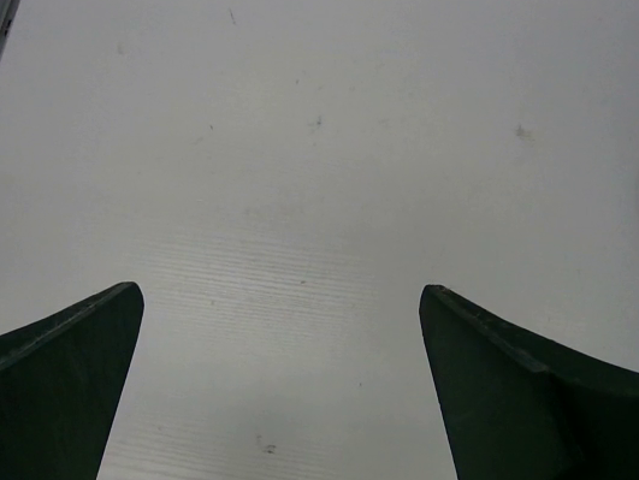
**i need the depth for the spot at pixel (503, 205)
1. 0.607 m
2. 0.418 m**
2

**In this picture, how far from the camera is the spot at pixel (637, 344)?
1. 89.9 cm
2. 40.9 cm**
2

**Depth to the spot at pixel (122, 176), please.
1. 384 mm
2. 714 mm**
1

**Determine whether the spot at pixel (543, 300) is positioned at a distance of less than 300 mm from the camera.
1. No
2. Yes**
1

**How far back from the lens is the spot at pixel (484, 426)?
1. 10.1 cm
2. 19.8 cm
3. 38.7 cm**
1

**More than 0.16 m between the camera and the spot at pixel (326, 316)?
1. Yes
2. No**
1

